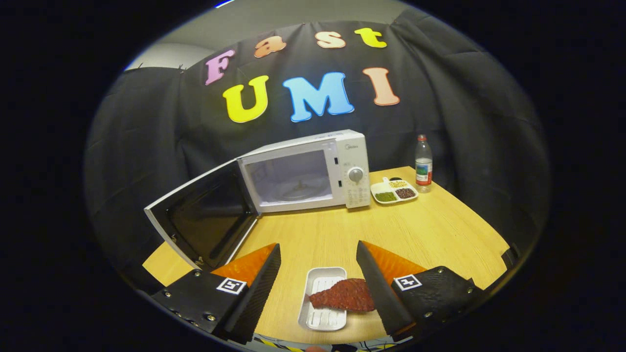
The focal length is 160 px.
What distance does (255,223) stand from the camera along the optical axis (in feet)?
1.644

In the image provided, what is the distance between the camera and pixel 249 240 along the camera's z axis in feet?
1.392

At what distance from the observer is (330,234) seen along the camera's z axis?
1.296 feet

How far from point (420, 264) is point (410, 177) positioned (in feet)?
1.583

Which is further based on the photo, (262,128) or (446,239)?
(262,128)

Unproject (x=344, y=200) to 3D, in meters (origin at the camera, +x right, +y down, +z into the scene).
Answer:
(0.085, 0.064, 0.492)

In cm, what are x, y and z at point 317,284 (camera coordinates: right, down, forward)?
(0.1, 21.1, 23.2)

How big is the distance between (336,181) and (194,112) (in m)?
1.102

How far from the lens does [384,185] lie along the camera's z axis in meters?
0.564

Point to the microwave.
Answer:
[302, 171]

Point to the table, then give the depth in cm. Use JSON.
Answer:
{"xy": [440, 229], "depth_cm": 29.2}

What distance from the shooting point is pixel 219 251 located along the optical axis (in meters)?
0.308

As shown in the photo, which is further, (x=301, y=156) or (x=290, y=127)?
(x=290, y=127)

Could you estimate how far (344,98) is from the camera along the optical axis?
2.393 ft

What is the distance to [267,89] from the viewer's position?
73.4cm

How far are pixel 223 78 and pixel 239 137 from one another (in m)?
0.531

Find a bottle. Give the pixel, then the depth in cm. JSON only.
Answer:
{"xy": [423, 164], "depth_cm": 43.0}

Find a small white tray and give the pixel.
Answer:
(320, 318)

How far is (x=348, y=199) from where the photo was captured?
18.06 inches

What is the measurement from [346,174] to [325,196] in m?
0.129

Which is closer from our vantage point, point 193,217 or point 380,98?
point 193,217
